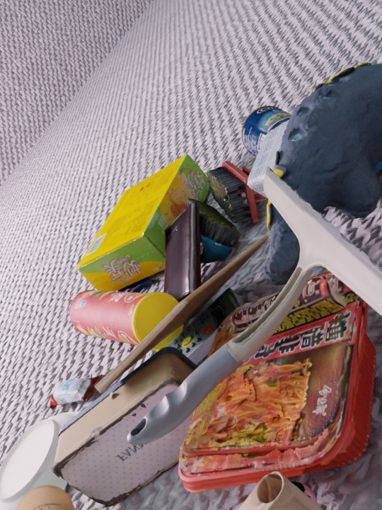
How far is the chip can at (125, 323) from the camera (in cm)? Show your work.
Edge pixels: (71, 323), (183, 326)
True size across the view ≈ 15.0 cm
Size in the image = √((183 − 71)² + (326 − 323)²) = 112 px
Focal length ≈ 650 px
Depth = focal length × true size ÷ size in the image = 650 × 15.0 ÷ 112 = 87.1 cm
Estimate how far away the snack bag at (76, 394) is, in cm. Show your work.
Edge pixels: (52, 388), (103, 377)
True size across the view ≈ 7.0 cm
Size in the image = √((103 − 52)² + (388 − 377)²) = 52 px
Depth = focal length × true size ÷ size in the image = 650 × 7.0 ÷ 52 = 87.5 cm
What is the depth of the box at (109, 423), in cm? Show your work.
Edge pixels: (54, 473), (195, 366)
True size across the view ≈ 17.6 cm
Size in the image = √((195 − 54)² + (473 − 366)²) = 177 px
Depth = focal length × true size ÷ size in the image = 650 × 17.6 ÷ 177 = 64.6 cm
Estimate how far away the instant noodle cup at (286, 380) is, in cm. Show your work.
Edge pixels: (360, 299), (190, 492)
True size across the view ≈ 21.1 cm
Size in the image = √((360 − 190)² + (492 − 299)²) = 257 px
Depth = focal length × true size ÷ size in the image = 650 × 21.1 ÷ 257 = 53.4 cm
